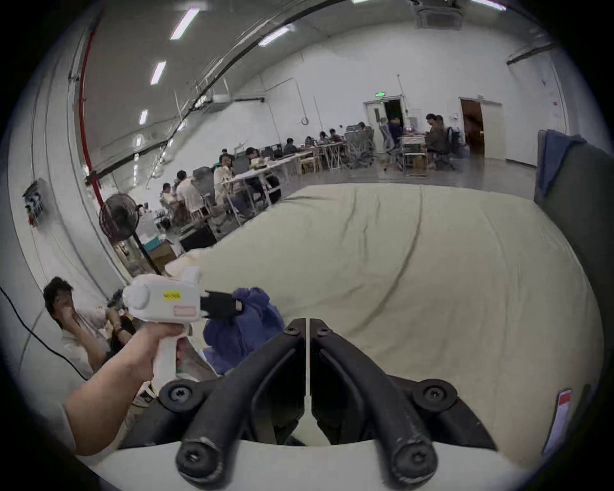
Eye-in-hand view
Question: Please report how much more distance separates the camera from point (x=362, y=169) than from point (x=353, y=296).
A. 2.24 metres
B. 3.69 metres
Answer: B. 3.69 metres

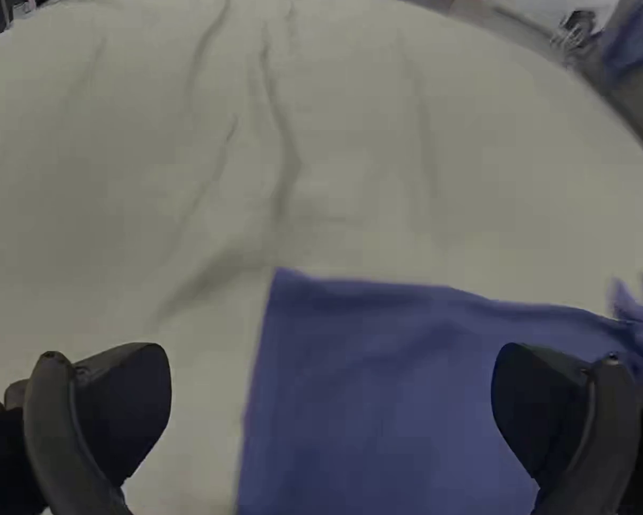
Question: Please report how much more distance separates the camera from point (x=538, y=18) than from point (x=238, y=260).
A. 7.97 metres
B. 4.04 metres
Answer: B. 4.04 metres

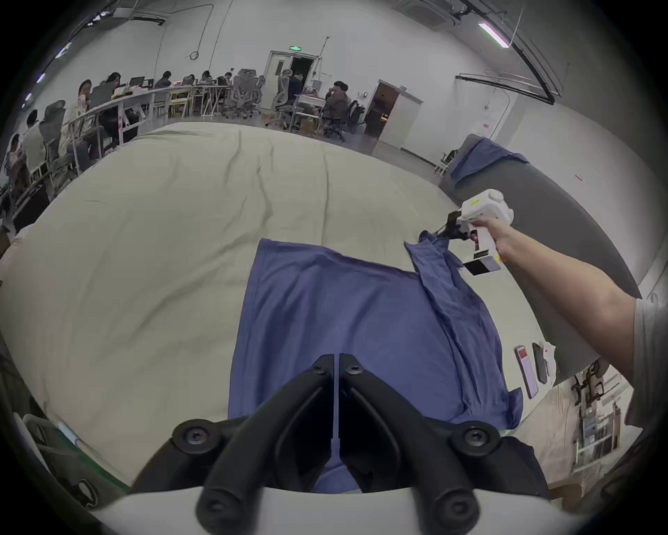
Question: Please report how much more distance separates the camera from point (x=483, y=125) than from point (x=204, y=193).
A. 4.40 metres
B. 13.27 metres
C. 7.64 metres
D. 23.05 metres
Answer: A. 4.40 metres

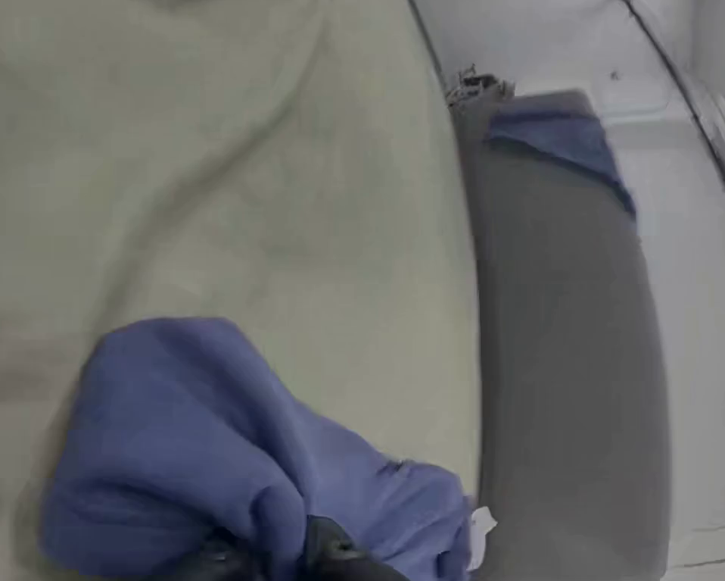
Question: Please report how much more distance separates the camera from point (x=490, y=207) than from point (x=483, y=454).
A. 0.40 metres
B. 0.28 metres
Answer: B. 0.28 metres

